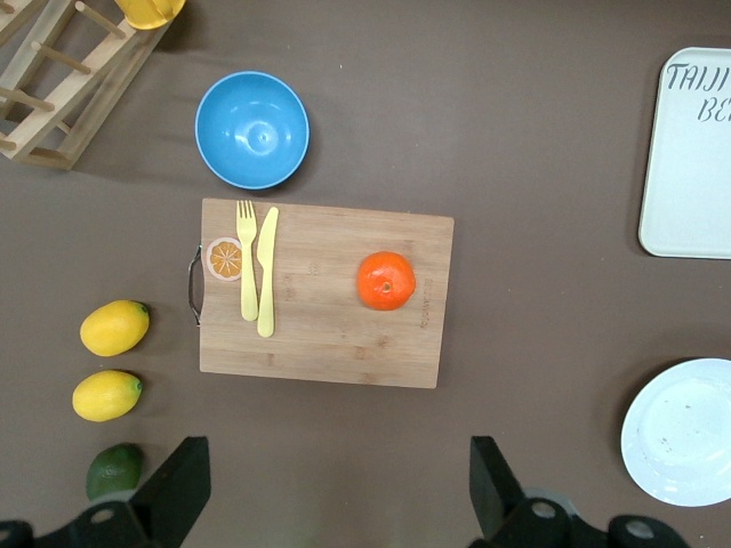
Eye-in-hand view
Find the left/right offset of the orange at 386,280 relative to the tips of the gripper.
right 3.1 centimeters

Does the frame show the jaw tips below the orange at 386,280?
yes

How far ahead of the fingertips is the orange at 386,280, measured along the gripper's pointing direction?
about 37.5 centimeters

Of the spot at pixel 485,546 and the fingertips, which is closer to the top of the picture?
the fingertips

